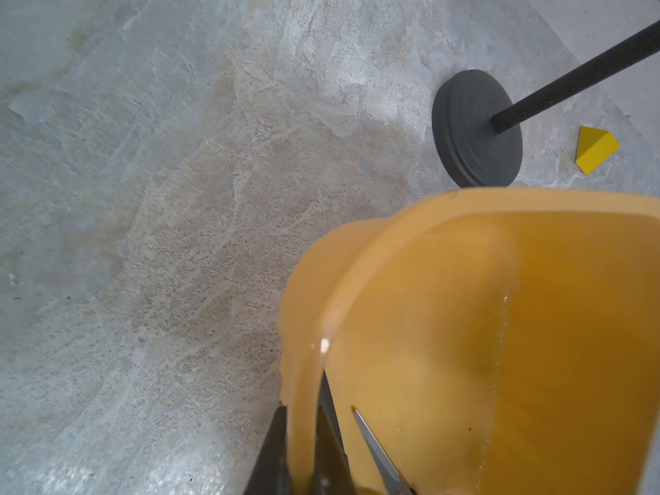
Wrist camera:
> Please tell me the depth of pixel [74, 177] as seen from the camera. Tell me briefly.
The distance between the lens and pixel [74, 177] is 127 mm.
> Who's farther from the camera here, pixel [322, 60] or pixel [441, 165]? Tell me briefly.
Looking at pixel [322, 60] and pixel [441, 165], the one further back is pixel [441, 165].
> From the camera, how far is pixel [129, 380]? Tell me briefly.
Pixel [129, 380] sits 127 mm from the camera.
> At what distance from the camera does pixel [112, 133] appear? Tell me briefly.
Pixel [112, 133] sits 138 mm from the camera.
